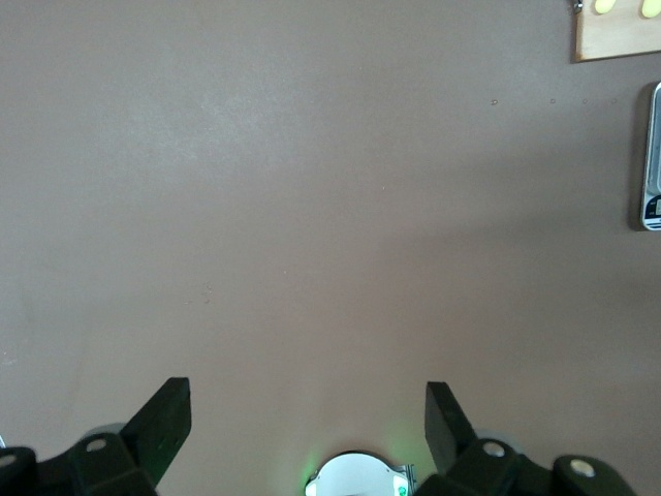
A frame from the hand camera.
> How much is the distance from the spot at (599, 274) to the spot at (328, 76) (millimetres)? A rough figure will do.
502
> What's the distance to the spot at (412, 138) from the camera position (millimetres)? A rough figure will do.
569
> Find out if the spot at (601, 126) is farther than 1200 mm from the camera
no
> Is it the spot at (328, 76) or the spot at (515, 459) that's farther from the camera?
spot at (328, 76)
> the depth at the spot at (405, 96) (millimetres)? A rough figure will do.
554
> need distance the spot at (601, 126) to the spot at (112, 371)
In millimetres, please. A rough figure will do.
866
